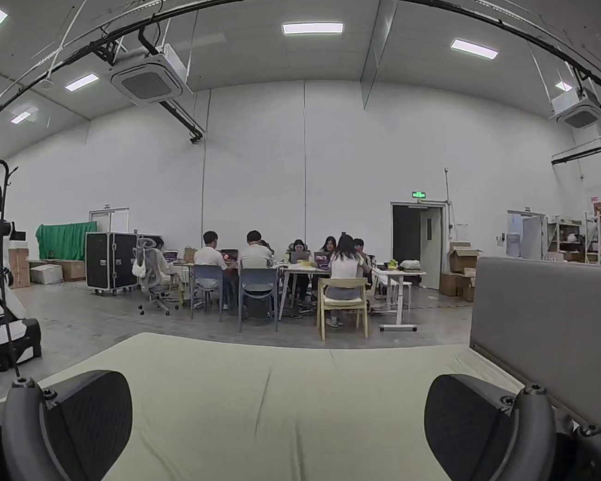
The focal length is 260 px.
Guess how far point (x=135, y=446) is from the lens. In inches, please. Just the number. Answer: 18.7
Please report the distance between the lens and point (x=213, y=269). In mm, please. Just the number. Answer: 3470
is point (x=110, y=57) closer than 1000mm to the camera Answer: nope
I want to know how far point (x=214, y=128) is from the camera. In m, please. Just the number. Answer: 6.419
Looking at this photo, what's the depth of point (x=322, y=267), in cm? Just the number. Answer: 359.7
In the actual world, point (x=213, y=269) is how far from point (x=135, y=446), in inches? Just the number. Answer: 121.8
